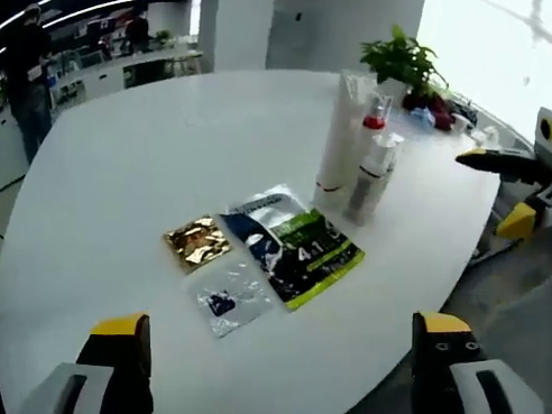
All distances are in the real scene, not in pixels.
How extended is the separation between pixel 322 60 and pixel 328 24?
506mm

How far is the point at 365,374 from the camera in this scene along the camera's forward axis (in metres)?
0.17

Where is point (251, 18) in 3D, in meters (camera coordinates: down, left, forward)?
(-2.165, 0.272, 2.084)

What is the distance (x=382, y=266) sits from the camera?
0.865ft

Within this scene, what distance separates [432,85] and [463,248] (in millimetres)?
937

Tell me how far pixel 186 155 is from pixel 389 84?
0.88m

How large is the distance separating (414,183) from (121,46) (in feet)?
13.82

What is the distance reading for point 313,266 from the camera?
0.25m

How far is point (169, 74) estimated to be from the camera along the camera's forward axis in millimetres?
2464

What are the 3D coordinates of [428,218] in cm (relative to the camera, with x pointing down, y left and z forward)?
(1.7, -25.8, 34.5)

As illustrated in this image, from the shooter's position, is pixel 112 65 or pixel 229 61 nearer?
pixel 112 65

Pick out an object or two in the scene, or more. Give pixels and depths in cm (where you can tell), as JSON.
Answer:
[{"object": "green-and-black packet", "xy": [310, 256], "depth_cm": 26.2}, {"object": "white table", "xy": [139, 163], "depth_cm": 37.1}, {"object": "dark-and-silver packet", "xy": [255, 217], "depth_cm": 29.9}, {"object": "gold packet", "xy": [196, 240], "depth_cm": 26.4}, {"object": "clear packet", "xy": [229, 299]}]

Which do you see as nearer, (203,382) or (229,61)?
(203,382)

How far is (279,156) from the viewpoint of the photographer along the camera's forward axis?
42.2 cm

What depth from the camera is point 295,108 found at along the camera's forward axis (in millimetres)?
645

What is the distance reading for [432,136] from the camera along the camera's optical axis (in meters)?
0.71

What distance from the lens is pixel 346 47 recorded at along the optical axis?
2245 mm

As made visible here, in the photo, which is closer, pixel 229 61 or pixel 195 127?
pixel 195 127
